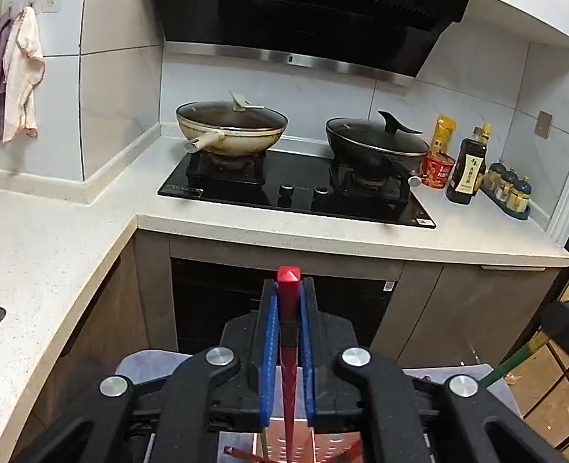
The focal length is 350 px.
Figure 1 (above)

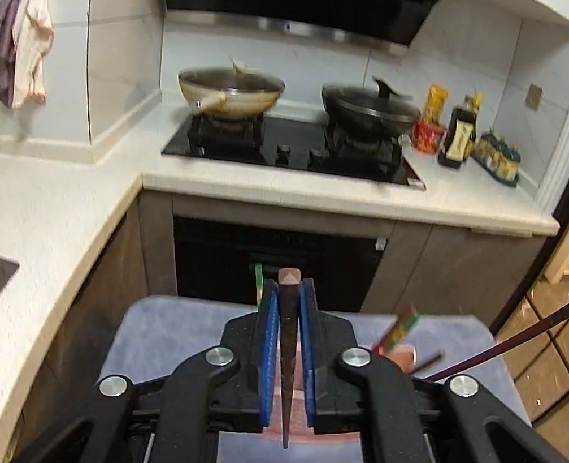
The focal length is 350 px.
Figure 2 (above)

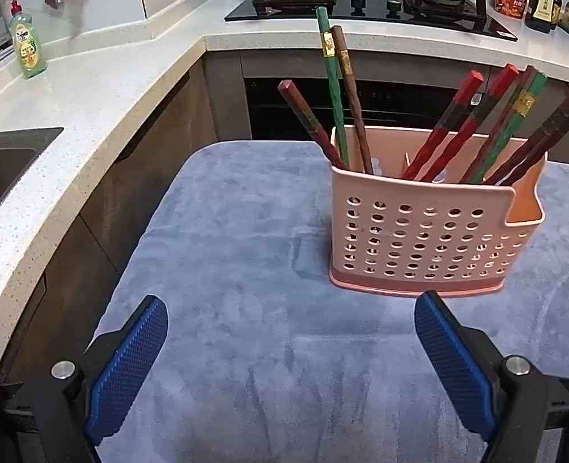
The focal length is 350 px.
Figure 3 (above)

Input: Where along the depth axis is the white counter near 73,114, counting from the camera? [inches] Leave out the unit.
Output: 19.3
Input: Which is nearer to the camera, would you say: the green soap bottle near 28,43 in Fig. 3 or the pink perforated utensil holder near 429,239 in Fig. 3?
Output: pink perforated utensil holder
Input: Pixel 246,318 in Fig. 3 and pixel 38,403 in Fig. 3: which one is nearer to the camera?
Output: pixel 38,403 in Fig. 3
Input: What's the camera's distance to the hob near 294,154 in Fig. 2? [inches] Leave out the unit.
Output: 39.8
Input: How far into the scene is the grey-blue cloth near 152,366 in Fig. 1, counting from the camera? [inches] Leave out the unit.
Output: 20.2
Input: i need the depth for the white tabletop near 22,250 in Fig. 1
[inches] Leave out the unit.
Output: 22.3
